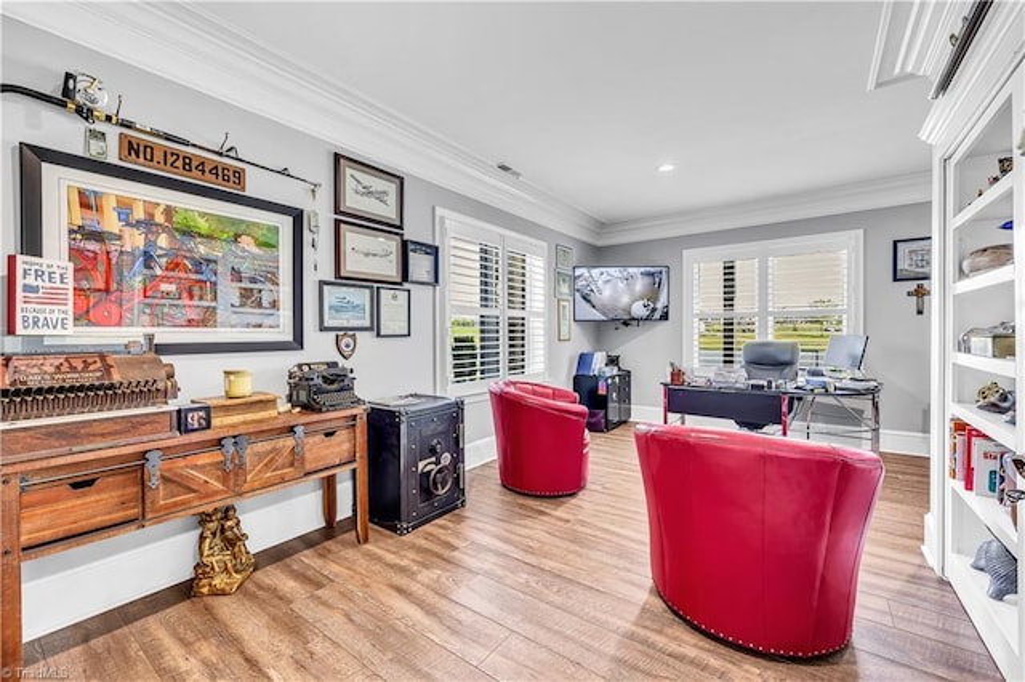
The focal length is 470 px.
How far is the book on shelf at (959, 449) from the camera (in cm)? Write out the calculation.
Opposite edges: (958, 418), (955, 480)
Physical span: about 28.1 cm
Span in pixels = sqrt((958 - 955)^2 + (480 - 418)^2) = 62 px
Distance from the camera = focal length * physical span / span in pixels = 470 * 28.1 / 62 = 213.0 cm
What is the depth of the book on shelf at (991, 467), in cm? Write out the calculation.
Opposite edges: (991, 439), (979, 495)
Physical span: about 24.2 cm
Span in pixels = sqrt((991 - 979)^2 + (495 - 439)^2) = 57 px
Distance from the camera = focal length * physical span / span in pixels = 470 * 24.2 / 57 = 199.5 cm
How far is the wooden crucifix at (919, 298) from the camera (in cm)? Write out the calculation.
Opposite edges: (918, 282), (918, 316)
Physical span: about 31.3 cm
Span in pixels = 316 - 282 = 34 px
Distance from the camera = focal length * physical span / span in pixels = 470 * 31.3 / 34 = 432.7 cm
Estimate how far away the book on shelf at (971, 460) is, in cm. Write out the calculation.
Opposite edges: (975, 429), (971, 491)
Physical span: about 26.9 cm
Span in pixels = sqrt((975 - 971)^2 + (491 - 429)^2) = 62 px
Distance from the camera = focal length * physical span / span in pixels = 470 * 26.9 / 62 = 203.9 cm
